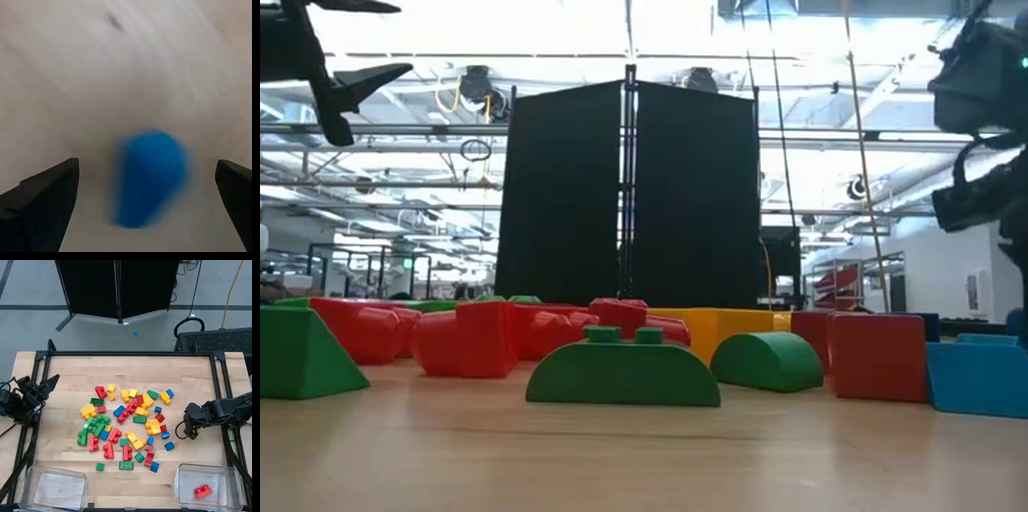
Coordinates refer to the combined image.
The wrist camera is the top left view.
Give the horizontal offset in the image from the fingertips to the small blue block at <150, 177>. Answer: 0.3 centimeters right
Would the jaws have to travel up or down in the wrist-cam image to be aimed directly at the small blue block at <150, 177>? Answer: Down
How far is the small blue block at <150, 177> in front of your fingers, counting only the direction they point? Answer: 2.0 centimeters
